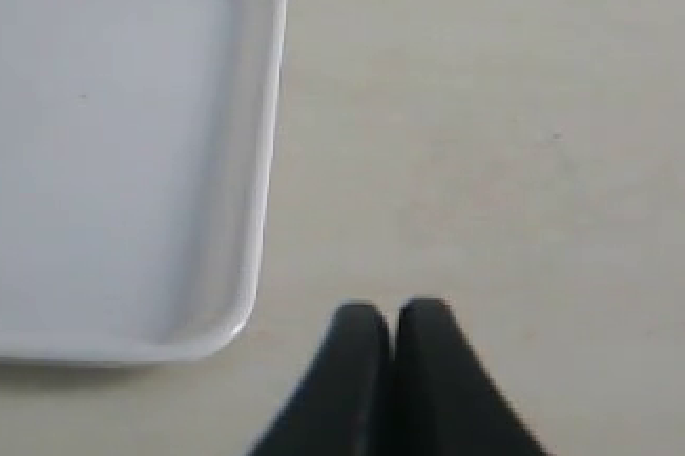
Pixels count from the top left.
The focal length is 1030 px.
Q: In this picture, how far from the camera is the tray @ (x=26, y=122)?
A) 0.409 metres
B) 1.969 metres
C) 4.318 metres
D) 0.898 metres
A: A
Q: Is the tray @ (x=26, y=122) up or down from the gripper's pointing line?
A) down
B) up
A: A
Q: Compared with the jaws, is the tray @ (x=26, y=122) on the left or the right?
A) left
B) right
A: A
